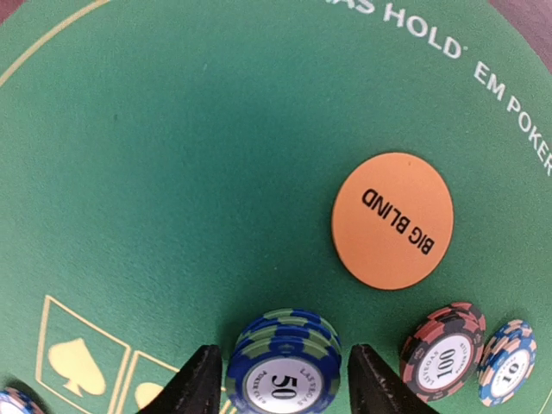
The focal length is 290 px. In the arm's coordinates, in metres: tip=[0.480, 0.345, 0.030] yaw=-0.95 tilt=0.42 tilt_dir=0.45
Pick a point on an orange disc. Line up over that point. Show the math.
Orange disc: pixel (393, 211)
Where the gripper would land: (284, 361)
Gap right in the image ~ 0.039 m
Gap up in the image ~ 0.052 m
Image right, in the arm's axes = (cos(yaw), sin(yaw)) = (cos(-0.95), sin(-0.95)) = (0.582, -0.813)
Image up, in the arm's axes = (-sin(yaw), cos(yaw)) = (0.813, 0.582)
Move = gap right * image right + gap up * image up = 0.039 * (0.582, -0.813) + 0.052 * (0.813, 0.582) = (0.065, -0.001) m
Goal = tip + move = (0.480, 0.345) + (0.065, -0.001) = (0.545, 0.344) m
Distance to move = sqrt(0.065**2 + (-0.001)**2) = 0.065 m
Lined up before moving (within 0.02 m)? 0.065 >= 0.02, so no
